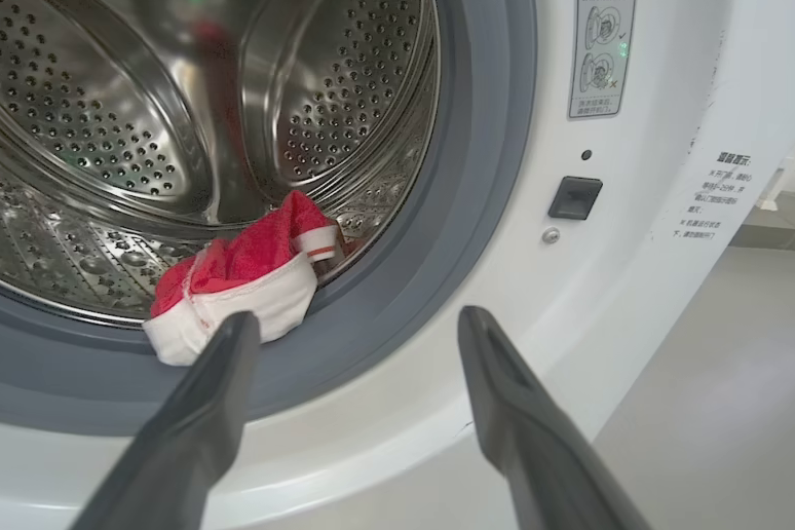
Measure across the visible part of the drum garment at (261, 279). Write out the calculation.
True size ≈ 13.4 cm
Edge pixels: (153, 347), (340, 231)
Apparent size = sqrt((340 - 153)^2 + (347 - 231)^2) = 220 px
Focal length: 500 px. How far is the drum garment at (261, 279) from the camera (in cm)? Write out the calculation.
Distance from the camera = focal length * true size / apparent size = 500 * 13.4 / 220 = 30.5 cm
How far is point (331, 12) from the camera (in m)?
0.494
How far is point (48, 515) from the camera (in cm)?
29.5
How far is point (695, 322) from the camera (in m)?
1.014
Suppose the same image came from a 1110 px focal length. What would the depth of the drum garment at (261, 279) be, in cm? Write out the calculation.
Distance from the camera = focal length * true size / apparent size = 1110 * 13.4 / 220 = 67.6 cm
